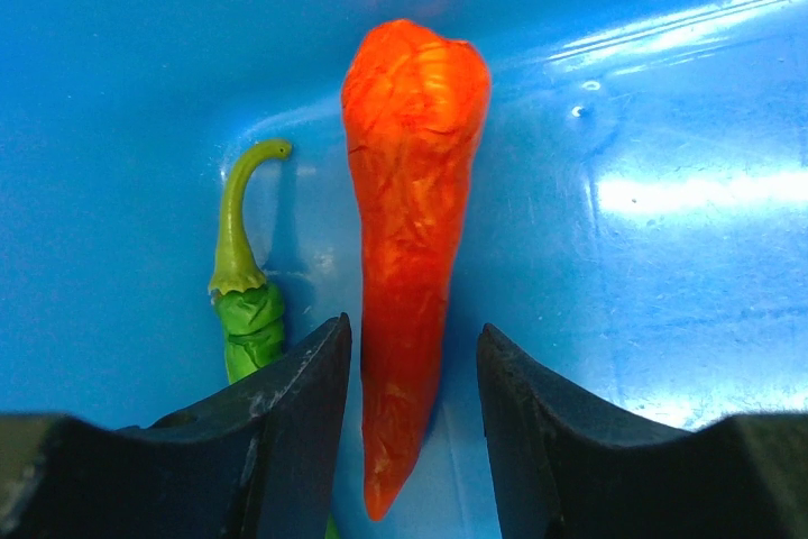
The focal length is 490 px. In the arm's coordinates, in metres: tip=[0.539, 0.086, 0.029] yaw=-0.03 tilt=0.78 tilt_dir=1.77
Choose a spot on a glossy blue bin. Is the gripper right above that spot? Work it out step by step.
Glossy blue bin: pixel (681, 168)
Spot straight below the gripper: (411, 335)
Error right in the image ≈ 0.076 m
Error up in the image ≈ 0.049 m
Image right, in the arm's axes = (cos(yaw), sin(yaw)) = (cos(-0.03), sin(-0.03)) = (1.000, -0.030)
Image up, in the arm's axes = (-sin(yaw), cos(yaw)) = (0.030, 1.000)
Move = error right × image right + error up × image up = 0.076 × (1.000, -0.030) + 0.049 × (0.030, 1.000) = (0.077, 0.047) m
Goal = tip + move = (0.539, 0.086) + (0.077, 0.047) = (0.616, 0.133) m
Distance to move = √(0.077² + 0.047²) = 0.090 m
Lined up (within 0.02 m)? 0.090 ≥ 0.02, so no
